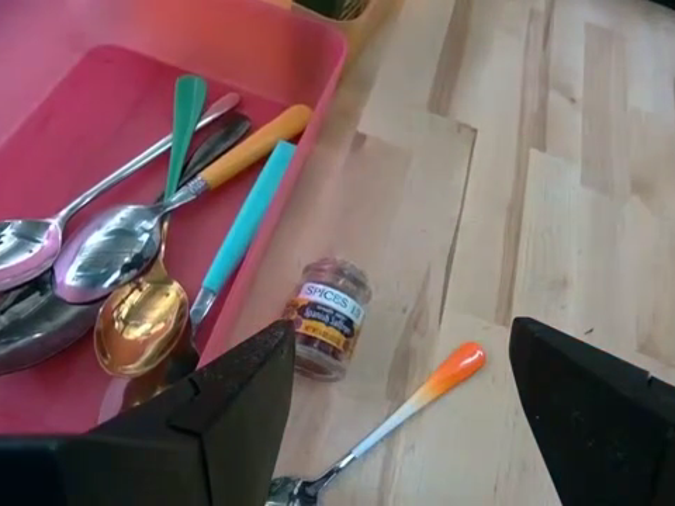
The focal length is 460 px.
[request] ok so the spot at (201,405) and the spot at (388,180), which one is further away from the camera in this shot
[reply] the spot at (388,180)
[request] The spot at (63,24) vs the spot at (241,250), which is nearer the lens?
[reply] the spot at (241,250)
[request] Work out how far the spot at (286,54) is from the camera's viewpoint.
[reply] 29.6 centimetres
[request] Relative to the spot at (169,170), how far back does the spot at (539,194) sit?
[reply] 4.9 centimetres
